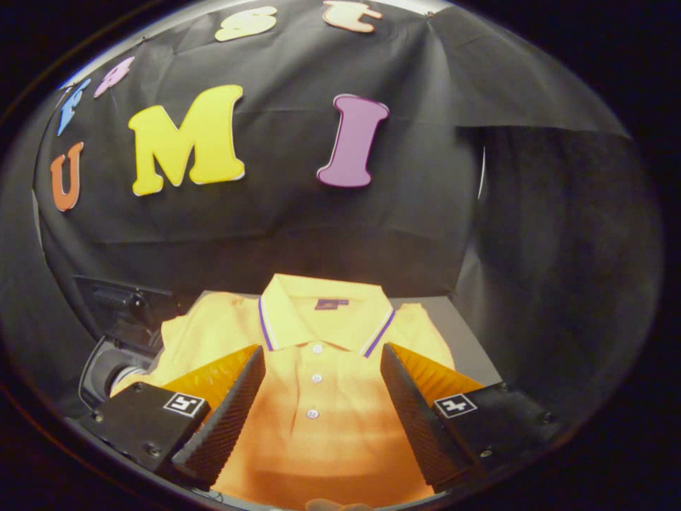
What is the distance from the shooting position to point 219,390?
3.11 inches

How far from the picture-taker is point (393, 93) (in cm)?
42.9

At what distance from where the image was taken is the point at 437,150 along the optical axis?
48.5 cm

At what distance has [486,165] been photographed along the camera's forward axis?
45.9cm

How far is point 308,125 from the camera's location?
463 mm

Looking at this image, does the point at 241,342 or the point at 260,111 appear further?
the point at 260,111

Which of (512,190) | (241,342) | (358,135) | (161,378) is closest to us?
(161,378)

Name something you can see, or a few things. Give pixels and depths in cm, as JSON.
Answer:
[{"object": "folded yellow polo shirt", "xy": [317, 383], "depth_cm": 15.3}]

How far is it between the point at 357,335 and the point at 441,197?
0.487 metres

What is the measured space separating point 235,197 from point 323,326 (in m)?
0.472

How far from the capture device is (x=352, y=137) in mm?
489

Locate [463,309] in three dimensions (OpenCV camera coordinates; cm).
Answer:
(37.4, 18.5, 60.0)

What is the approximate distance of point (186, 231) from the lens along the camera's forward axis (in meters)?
0.537

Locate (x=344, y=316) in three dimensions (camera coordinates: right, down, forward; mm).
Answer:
(5, 73, 233)

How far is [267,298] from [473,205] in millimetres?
564

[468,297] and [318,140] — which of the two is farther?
[468,297]

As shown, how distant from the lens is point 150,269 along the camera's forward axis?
561 millimetres

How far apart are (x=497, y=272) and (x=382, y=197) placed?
37.2 cm
